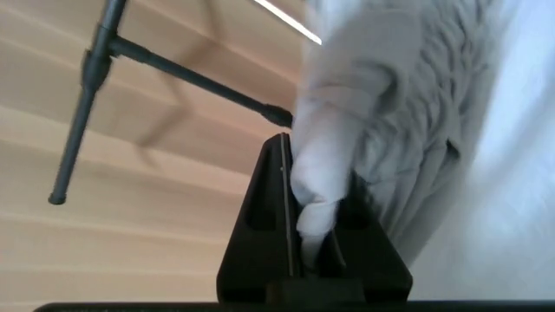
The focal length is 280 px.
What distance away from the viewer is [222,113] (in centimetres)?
73.7

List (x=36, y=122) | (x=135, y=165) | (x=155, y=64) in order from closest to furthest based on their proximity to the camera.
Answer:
(x=155, y=64) < (x=36, y=122) < (x=135, y=165)

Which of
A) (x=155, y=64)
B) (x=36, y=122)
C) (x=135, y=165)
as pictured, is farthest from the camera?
(x=135, y=165)

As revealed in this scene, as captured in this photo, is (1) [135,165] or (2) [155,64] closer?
(2) [155,64]

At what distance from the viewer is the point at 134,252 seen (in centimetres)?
84.2

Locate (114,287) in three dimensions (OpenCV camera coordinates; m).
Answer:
(-0.496, 0.421, 0.884)

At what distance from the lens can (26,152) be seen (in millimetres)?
593

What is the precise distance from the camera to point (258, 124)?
31.25 inches

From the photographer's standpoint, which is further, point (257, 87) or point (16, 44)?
point (257, 87)

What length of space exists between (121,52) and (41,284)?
0.756 metres

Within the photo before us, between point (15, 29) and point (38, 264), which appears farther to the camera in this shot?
point (38, 264)

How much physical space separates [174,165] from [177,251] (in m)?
0.329

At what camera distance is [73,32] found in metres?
0.498

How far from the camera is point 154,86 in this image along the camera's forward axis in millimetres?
644

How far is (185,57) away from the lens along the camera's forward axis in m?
0.603

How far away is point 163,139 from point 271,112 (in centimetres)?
29.5

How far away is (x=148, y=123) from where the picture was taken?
64.9 centimetres

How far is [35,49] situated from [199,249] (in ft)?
2.222

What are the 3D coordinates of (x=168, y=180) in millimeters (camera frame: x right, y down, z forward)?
(-283, 71, 772)

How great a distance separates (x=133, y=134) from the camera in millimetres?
637

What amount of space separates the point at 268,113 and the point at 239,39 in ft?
0.721

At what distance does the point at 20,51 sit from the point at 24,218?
1.324ft

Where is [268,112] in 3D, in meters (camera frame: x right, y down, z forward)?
(-0.008, -0.079, 0.531)
